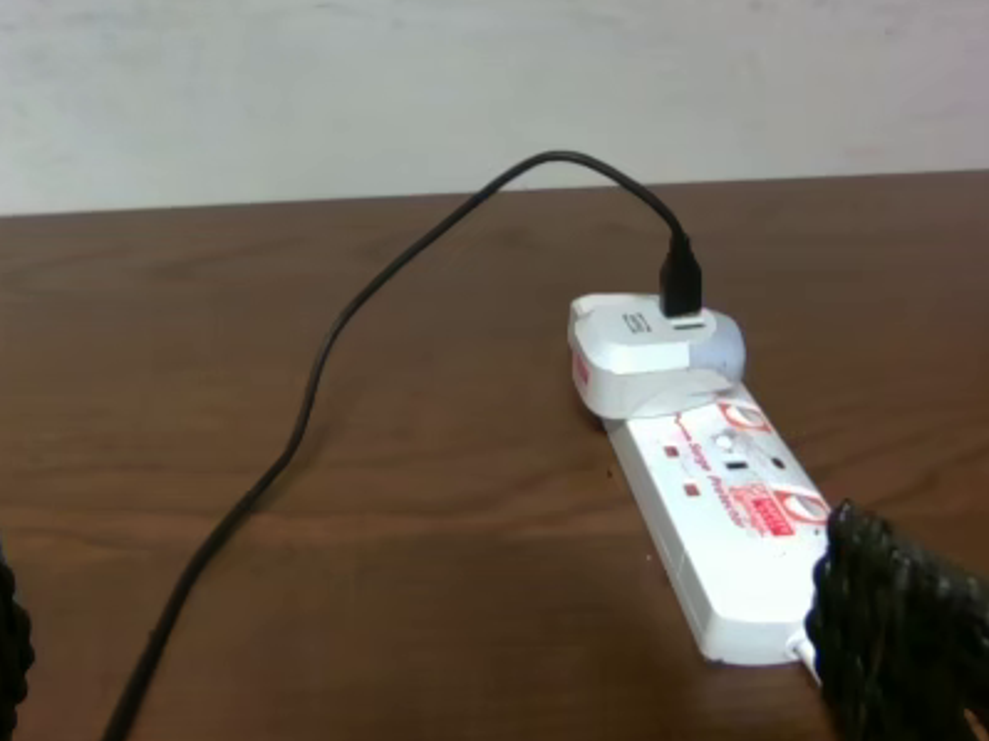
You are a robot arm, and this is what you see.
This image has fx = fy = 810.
Sideways distance, fingertips to the white adapter near x=732, y=504? Reply in plain English.
Answer:
12.1 centimetres to the right, roughly.
how far ahead of the gripper tips is the white adapter near x=732, y=504 along its axis
Reply in plain English.
Answer:
Approx. 17.0 centimetres.
